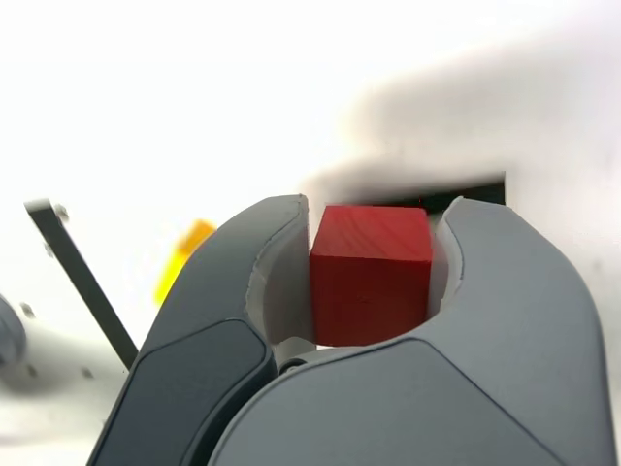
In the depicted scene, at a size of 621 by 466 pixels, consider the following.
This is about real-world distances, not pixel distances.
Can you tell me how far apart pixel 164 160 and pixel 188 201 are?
0.089ft

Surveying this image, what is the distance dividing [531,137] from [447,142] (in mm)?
41

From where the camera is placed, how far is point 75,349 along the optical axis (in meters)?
0.30

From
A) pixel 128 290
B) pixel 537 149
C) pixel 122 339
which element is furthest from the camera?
pixel 122 339

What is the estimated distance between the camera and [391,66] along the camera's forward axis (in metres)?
0.18

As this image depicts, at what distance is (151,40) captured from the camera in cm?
18.9

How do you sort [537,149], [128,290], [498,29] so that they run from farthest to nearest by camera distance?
[128,290], [537,149], [498,29]

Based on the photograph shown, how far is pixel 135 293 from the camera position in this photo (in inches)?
10.45

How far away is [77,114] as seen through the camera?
0.21 meters

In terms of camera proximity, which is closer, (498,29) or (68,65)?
(498,29)

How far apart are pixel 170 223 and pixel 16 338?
175mm

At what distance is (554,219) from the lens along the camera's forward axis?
0.676ft

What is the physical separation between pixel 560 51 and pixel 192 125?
0.599 ft

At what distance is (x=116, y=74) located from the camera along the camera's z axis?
0.650 feet

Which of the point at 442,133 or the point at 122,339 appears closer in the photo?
the point at 442,133

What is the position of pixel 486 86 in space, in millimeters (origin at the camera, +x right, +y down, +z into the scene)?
(86, -70, 181)

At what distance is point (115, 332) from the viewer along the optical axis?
0.936 ft

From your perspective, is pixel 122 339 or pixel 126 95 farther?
pixel 122 339

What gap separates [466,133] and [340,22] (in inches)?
3.24

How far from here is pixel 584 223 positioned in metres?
0.20

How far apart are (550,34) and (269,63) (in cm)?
12.9

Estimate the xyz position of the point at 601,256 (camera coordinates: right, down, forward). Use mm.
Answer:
(166, 13, 213)

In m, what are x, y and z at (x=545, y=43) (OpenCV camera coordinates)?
(0.108, -0.086, 0.170)
